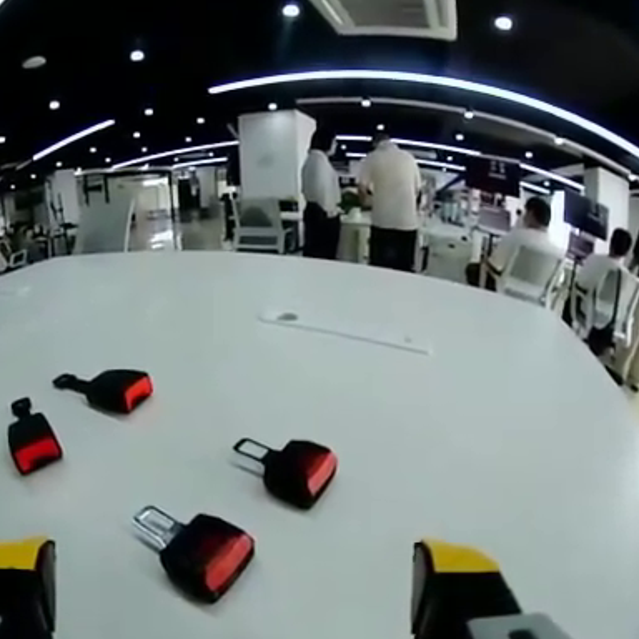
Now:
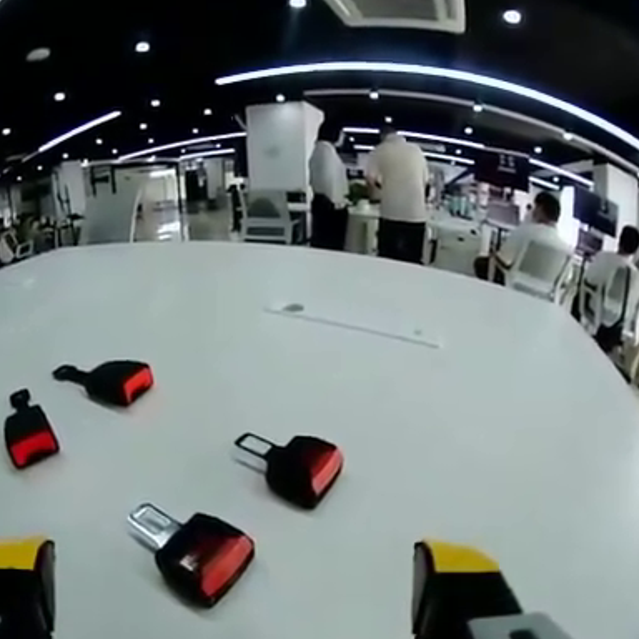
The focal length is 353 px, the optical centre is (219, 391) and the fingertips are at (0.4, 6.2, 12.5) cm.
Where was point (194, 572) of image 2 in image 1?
[197, 570]
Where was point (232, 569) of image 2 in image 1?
[232, 568]
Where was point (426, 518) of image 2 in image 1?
[422, 518]
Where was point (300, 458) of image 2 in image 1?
[296, 461]
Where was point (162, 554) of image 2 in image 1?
[166, 554]
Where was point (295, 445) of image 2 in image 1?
[290, 449]
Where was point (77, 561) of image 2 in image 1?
[79, 561]
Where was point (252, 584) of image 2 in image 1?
[252, 583]
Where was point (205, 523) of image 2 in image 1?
[207, 523]
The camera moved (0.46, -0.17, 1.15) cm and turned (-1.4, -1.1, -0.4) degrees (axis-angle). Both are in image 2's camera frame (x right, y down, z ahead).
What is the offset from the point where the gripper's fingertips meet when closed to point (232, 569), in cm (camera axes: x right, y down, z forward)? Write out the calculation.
Same point in image 1: (232, 568)
Lens distortion: too large to triangulate
Estimated depth ≈ 19.0 cm
Right of the camera ≈ 0.7 cm
Down from the camera ≈ 10.6 cm
Offset = (right, down, depth) − fingertips = (0.7, 10.6, 19.0) − (0.4, 6.2, 12.5) = (0.3, 4.4, 6.5) cm
Between the fingers? no
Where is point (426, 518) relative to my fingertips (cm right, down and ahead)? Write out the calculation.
Same point in image 1: (422, 518)
Lens distortion: too large to triangulate
Estimated depth ≈ 22.2 cm
Right of the camera ≈ 15.8 cm
Down from the camera ≈ 9.7 cm
Offset = (right, down, depth) − fingertips = (15.8, 9.7, 22.2) − (0.4, 6.2, 12.5) = (15.4, 3.5, 9.7) cm
Between the fingers? no
